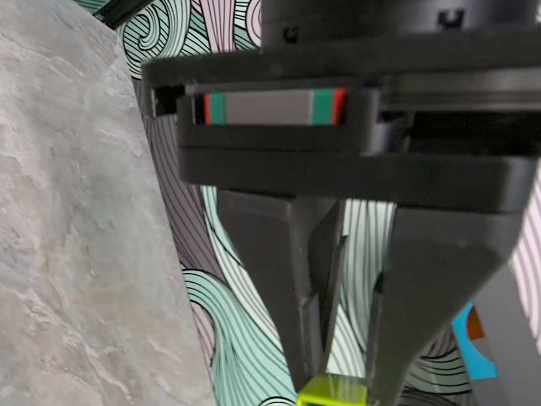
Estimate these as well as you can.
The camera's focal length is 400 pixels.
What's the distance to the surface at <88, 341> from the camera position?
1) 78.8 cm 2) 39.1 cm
2) 39.1 cm
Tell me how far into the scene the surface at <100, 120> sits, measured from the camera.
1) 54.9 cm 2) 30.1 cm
1) 54.9 cm
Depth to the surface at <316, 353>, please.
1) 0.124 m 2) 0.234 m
1) 0.124 m
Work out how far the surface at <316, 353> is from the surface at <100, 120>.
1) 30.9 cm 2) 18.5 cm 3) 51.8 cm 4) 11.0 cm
3) 51.8 cm
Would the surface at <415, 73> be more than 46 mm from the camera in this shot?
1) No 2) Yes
2) Yes
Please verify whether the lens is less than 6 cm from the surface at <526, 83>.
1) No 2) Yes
1) No
